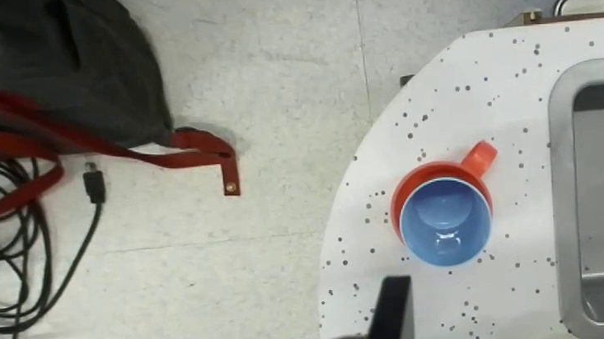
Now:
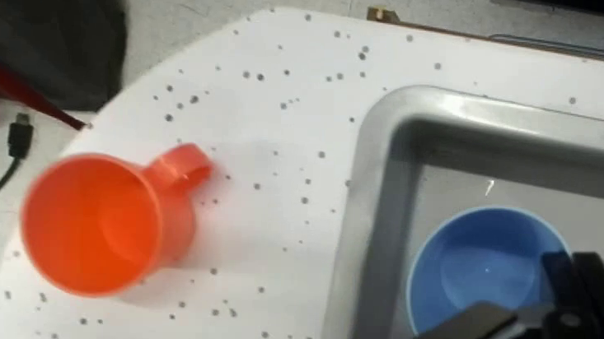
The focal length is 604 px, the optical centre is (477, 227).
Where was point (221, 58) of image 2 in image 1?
[436, 82]
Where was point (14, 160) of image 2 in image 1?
[96, 206]
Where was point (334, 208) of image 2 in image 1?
[543, 165]
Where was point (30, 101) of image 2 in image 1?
[103, 149]
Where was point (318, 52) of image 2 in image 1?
[504, 58]
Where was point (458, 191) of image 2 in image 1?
[599, 124]
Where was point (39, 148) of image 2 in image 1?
[114, 189]
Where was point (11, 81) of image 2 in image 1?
[85, 136]
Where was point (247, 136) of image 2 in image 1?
[469, 132]
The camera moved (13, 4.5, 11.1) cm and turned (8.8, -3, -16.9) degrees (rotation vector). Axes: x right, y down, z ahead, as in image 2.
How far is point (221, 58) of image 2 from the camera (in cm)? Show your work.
Same point in image 1: (436, 82)
Lens distortion: small
Corrected for the turn = (436, 82) rotated by (-8.8, 3, 16.9) degrees = (497, 175)
Shift in x = 497 − 221 = 276 px
Pixels from centre = 497 − 477 = 20 px
Depth = (focal length × move right − pixels from centre × move ahead) ÷ shift = (604 × 13 − 20 × 11.1) ÷ 276 = (7852 − 222) ÷ 276 = 7630 ÷ 276 = 27.6 cm
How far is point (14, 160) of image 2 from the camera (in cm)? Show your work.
Same point in image 1: (96, 206)
Lens distortion: small
Corrected for the turn = (96, 206) rotated by (-8.8, 3, 16.9) degrees = (149, 195)
Shift in x = 149 − 14 = 135 px
Pixels from centre = 149 − 477 = -328 px
Depth = (focal length × move right − pixels from centre × move ahead) ÷ shift = (604 × 13 − (-328) × 11.1) ÷ 135 = (7852 − (-3640.8)) ÷ 135 = 11492.8 ÷ 135 = 85.1 cm
